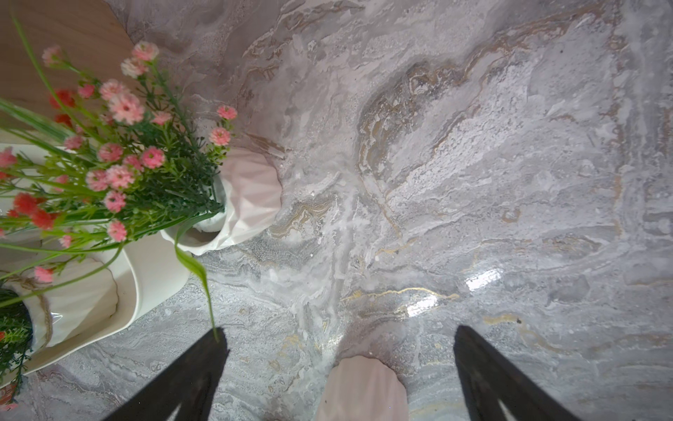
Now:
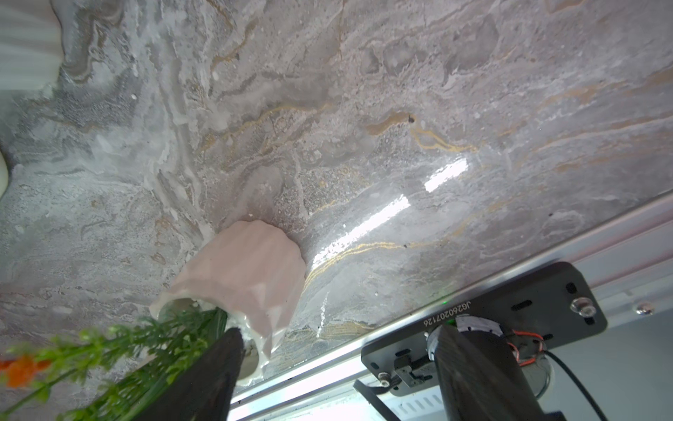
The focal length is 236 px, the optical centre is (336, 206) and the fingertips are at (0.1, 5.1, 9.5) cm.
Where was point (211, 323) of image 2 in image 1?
out of view
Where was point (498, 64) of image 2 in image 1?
[588, 304]
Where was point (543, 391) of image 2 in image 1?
out of view
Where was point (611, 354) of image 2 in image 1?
out of view
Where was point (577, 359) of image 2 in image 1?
out of view
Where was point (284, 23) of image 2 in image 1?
[436, 243]
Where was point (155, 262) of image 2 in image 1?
[270, 367]
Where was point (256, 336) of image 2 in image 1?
out of view
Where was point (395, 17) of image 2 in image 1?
[516, 260]
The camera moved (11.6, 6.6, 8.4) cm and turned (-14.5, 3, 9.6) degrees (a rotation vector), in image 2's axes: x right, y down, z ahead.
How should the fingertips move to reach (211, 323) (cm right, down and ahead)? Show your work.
Same point in image 1: out of view, so can't triangulate
Estimated depth: about 14.8 cm
Right of the camera: about -7.9 cm
Down from the camera: about 6.9 cm
Offset = (right, down, depth) - fingertips = (-7.9, 6.9, 14.8) - (0.1, 5.1, 9.5) = (-8.0, 1.8, 5.3) cm
Is that point where the fingertips would close? no
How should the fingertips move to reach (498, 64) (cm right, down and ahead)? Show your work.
Same point in image 1: (588, 304)
Lens distortion: small, but non-square pixels can throw off triangulation
Estimated depth: about 13.9 cm
Right of the camera: about 9.5 cm
Down from the camera: about -7.8 cm
Offset = (right, down, depth) - fingertips = (9.5, -7.8, 13.9) - (0.1, 5.1, 9.5) = (9.4, -12.9, 4.4) cm
Is that point where the fingertips would close? no
